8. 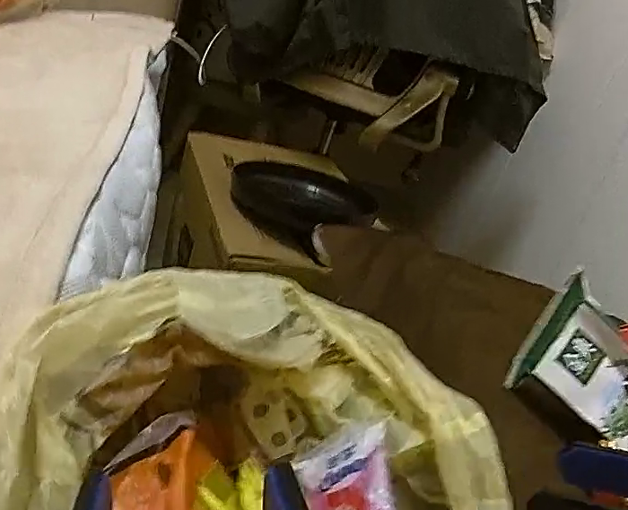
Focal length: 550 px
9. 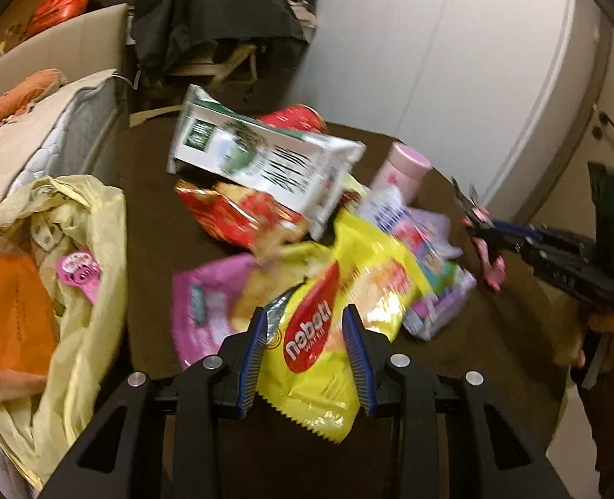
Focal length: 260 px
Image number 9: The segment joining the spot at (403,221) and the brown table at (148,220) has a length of 0.191m.
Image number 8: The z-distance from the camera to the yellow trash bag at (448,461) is 0.250m.
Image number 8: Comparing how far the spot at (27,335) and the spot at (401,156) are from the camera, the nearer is the spot at (27,335).
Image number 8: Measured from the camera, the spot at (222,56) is 1.182m away.
